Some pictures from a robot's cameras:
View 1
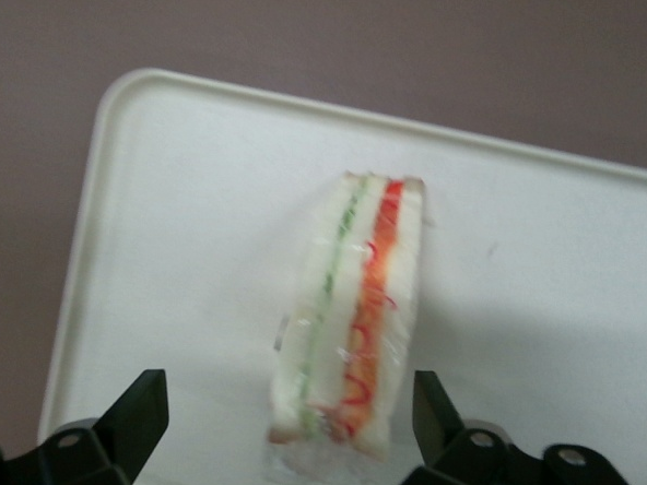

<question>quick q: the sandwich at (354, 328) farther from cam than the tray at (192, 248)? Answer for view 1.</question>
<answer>Nope.</answer>
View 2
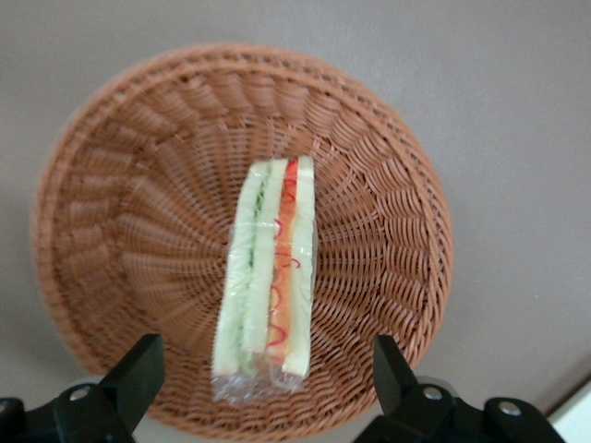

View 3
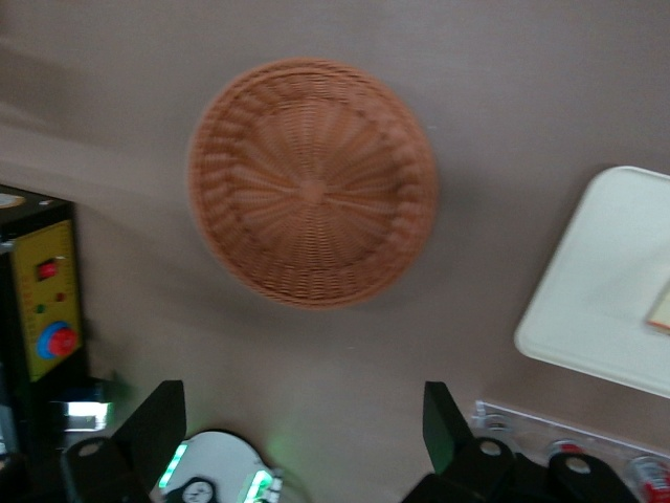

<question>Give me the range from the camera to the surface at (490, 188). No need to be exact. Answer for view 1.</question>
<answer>It's roughly 24 cm from the lens.</answer>
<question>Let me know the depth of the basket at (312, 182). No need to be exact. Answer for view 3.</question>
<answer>51 cm or so.</answer>
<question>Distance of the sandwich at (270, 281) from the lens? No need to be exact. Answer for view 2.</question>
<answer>Roughly 20 cm.</answer>
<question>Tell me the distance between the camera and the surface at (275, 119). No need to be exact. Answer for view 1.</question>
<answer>It's about 25 cm away.</answer>
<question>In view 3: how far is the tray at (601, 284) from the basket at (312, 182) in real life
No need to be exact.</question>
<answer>About 38 cm.</answer>
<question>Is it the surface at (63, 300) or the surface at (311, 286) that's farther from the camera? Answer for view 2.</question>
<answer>My answer is the surface at (63, 300).</answer>
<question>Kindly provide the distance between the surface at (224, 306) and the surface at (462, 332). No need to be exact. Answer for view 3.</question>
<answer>Around 35 cm, point to point.</answer>
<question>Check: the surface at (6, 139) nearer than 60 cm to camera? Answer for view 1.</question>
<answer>Yep.</answer>
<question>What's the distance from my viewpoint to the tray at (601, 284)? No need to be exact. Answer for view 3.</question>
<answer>Its depth is about 50 cm.</answer>
